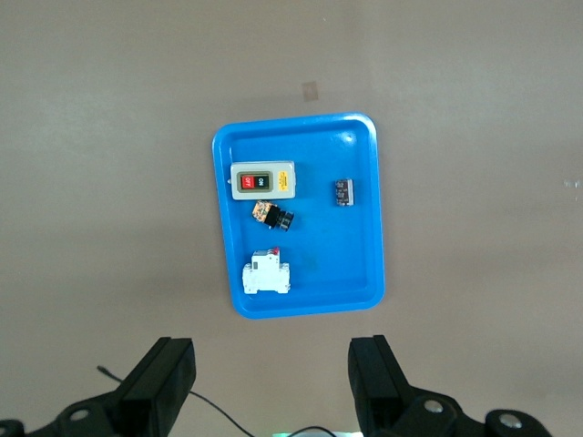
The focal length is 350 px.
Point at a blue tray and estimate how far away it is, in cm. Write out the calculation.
Position in the image: (331, 246)
Edge pixels: (292, 118), (310, 313)
Size in pixels = sqrt((310 - 292)^2 + (313 - 118)^2) = 196 px
Actual size: about 33.1 cm
Distance = focal length * actual size / size in pixels = 350 * 33.1 / 196 = 59.1 cm
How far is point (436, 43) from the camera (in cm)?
56.5
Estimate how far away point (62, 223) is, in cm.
61.8
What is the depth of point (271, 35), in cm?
56.3
